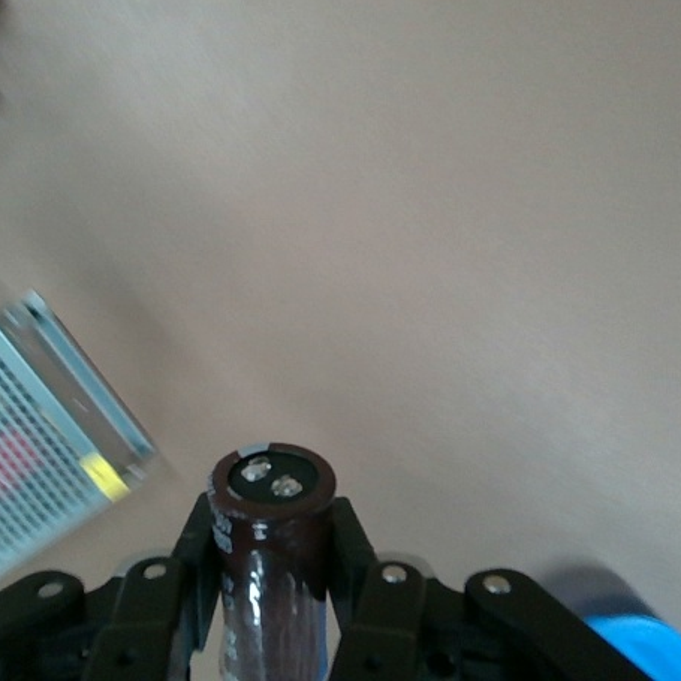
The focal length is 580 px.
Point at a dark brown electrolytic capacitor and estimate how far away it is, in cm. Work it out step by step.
Position in the image: (270, 490)
Endpoints: (223, 562), (325, 562)
Span in the image = 325 - 223 = 102 px
Actual span ≈ 2.4 cm
Depth = focal length × actual span / span in the image = 580 × 2.4 / 102 = 13.6 cm
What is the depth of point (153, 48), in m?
0.264
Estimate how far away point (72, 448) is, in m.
0.259
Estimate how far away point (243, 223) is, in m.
0.280
